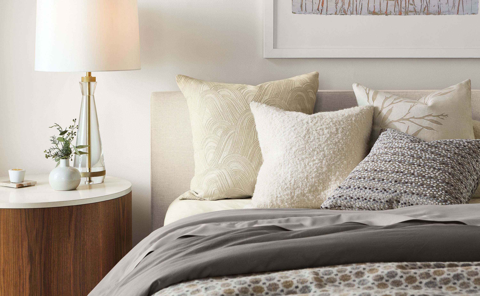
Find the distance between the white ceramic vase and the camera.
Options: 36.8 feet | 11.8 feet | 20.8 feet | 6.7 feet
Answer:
6.7 feet
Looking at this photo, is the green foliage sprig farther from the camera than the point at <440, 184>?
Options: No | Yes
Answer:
Yes
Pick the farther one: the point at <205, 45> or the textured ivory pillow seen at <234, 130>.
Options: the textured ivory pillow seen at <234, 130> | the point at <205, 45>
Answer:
the point at <205, 45>
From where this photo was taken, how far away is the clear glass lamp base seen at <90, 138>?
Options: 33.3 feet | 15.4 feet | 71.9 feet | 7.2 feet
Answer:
7.2 feet
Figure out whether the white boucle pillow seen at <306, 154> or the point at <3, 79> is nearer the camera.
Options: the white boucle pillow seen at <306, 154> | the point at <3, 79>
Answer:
the white boucle pillow seen at <306, 154>
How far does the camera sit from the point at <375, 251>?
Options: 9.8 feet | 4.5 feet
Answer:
4.5 feet
